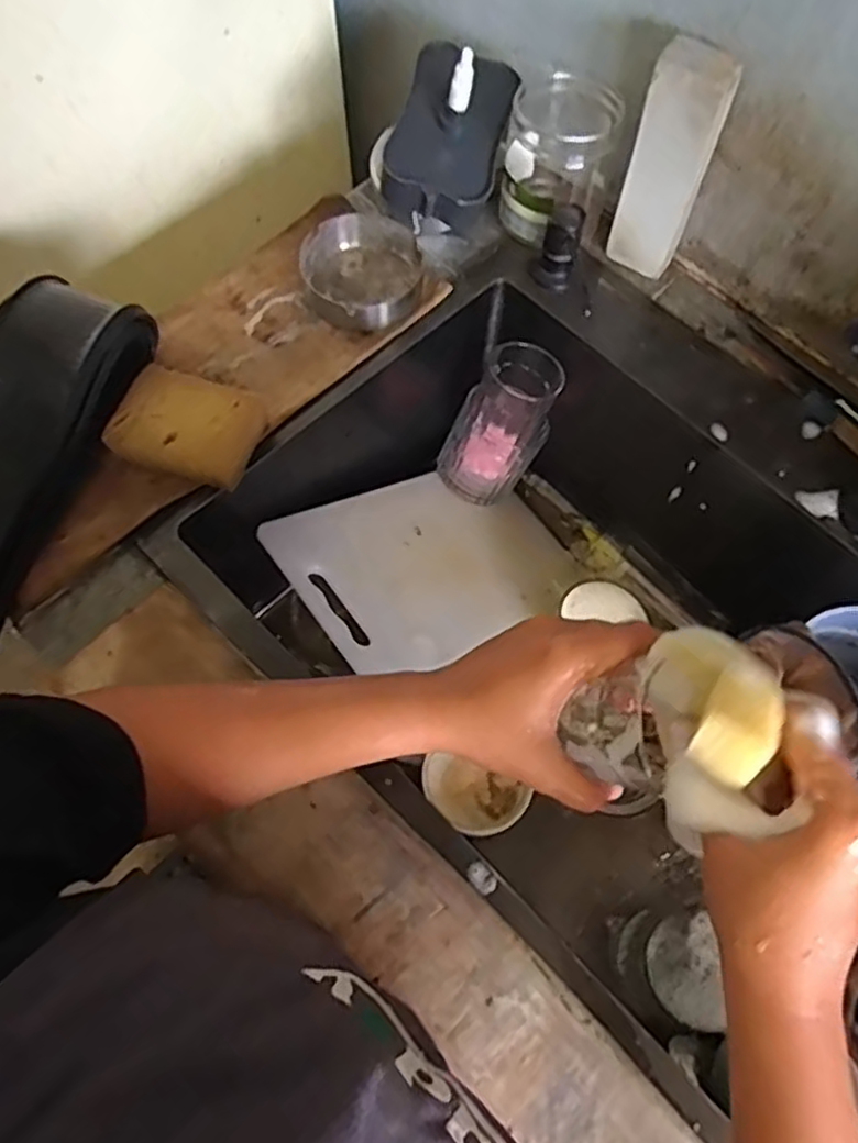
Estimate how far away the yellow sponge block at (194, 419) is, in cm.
54.4
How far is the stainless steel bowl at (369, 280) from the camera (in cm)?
60.9
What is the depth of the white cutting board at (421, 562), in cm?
67.7
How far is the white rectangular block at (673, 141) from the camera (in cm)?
57.0
